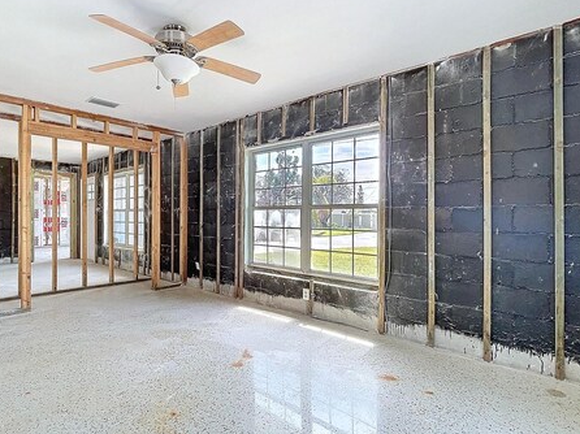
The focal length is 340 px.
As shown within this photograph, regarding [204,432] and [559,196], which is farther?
[559,196]

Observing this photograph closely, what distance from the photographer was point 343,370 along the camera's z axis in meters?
2.70

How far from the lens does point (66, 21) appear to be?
2316mm

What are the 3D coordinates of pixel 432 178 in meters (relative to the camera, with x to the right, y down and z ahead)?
(1.29, -0.36, 3.25)

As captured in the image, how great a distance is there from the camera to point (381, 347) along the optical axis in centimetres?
320

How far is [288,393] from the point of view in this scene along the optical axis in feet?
7.63

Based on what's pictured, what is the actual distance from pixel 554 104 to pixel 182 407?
3.36 meters

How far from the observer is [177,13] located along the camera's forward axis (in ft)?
7.39

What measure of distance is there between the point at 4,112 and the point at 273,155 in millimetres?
3604

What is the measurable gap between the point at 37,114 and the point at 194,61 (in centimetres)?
315

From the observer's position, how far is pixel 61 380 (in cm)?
234

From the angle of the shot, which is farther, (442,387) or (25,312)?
(25,312)

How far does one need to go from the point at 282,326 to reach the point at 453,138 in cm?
250

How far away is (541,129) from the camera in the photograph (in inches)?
108

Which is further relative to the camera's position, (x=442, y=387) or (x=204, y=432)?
(x=442, y=387)

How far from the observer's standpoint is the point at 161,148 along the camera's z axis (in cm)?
618

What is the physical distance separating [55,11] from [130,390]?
2633 mm

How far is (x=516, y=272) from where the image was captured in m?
2.84

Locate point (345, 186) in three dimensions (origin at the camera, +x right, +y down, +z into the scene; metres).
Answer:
(0.60, -0.35, 3.90)

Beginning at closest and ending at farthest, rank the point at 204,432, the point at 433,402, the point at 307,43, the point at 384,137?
the point at 204,432 → the point at 433,402 → the point at 307,43 → the point at 384,137

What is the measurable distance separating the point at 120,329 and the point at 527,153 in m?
4.04

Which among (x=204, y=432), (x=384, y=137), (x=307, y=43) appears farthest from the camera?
(x=384, y=137)

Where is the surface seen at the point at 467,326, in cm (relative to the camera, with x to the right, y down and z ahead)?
(151, 94, 306)
